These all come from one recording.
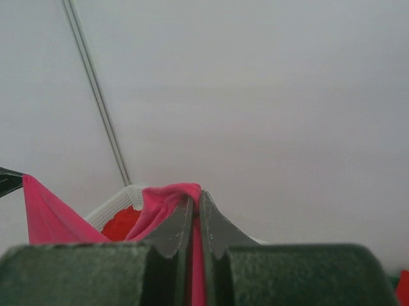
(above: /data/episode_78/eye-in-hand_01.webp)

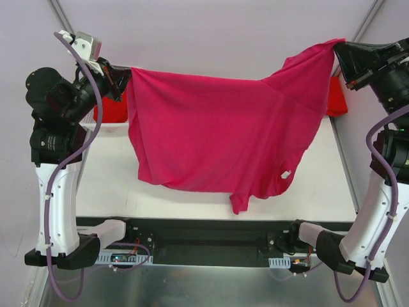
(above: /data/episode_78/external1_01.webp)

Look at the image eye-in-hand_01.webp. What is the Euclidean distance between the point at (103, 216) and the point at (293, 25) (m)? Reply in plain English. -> My estimate is 0.958 m.
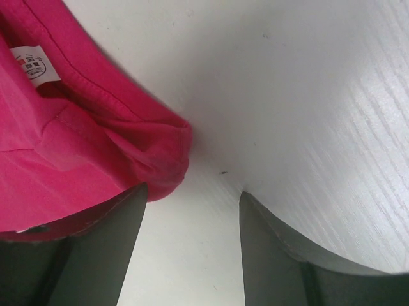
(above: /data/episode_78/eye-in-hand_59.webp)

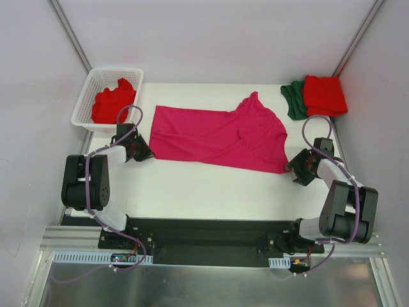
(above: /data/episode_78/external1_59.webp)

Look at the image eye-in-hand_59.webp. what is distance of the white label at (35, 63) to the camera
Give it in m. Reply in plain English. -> 0.131 m, roughly.
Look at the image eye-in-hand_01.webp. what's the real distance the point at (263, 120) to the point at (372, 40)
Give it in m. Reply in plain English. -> My estimate is 0.295 m.
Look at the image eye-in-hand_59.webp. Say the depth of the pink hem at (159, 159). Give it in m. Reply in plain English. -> 0.132 m, roughly.
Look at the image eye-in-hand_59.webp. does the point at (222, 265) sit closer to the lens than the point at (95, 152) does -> No.
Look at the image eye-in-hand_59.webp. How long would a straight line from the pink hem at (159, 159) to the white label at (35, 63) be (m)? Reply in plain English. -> Just about 0.083 m.
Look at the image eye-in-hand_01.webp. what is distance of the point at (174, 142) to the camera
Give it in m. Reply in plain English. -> Maybe 0.927 m.
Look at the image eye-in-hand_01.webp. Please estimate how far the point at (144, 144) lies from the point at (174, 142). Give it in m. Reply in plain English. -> My estimate is 0.168 m.
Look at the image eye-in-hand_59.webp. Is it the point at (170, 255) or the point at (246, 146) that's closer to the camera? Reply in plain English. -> Pretty sure it's the point at (246, 146).
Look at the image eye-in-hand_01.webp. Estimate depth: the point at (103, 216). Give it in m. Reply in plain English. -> That's 1.039 m.
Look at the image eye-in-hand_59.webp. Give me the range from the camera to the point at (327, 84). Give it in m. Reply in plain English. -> 0.100 m from the camera.
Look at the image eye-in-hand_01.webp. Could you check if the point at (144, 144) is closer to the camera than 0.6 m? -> No.
